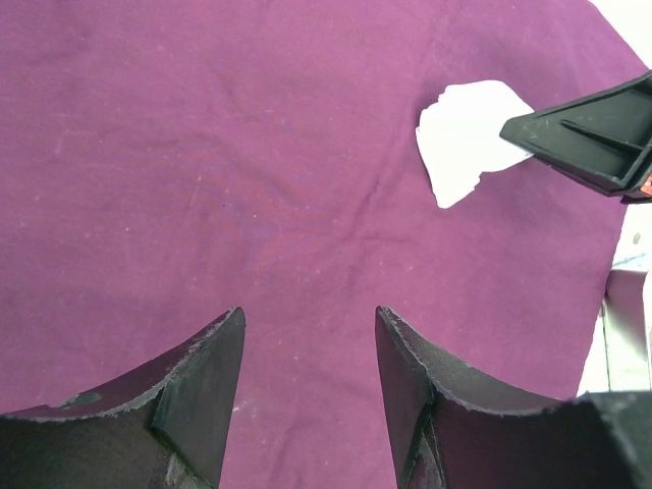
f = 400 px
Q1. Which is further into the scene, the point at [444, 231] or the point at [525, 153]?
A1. The point at [444, 231]

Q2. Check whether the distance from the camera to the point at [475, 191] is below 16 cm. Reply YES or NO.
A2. NO

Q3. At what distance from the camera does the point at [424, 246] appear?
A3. 31.8 cm

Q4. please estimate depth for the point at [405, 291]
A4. 31.1 cm

